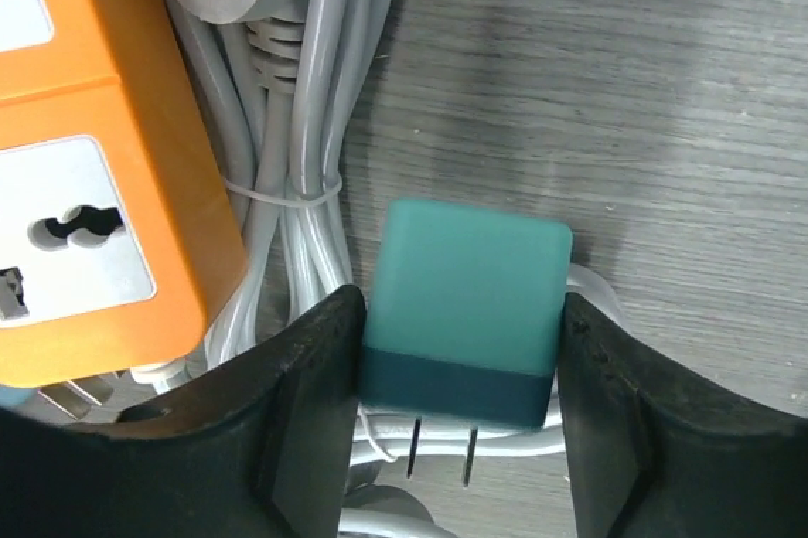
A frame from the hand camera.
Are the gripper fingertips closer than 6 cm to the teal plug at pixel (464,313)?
yes

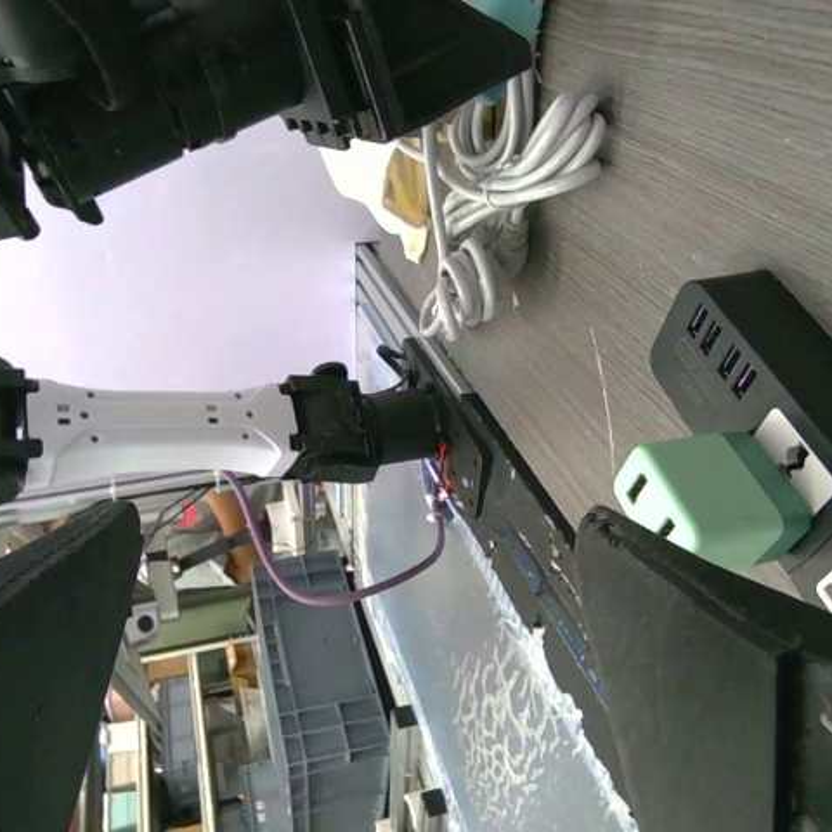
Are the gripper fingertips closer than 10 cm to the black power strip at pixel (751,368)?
no

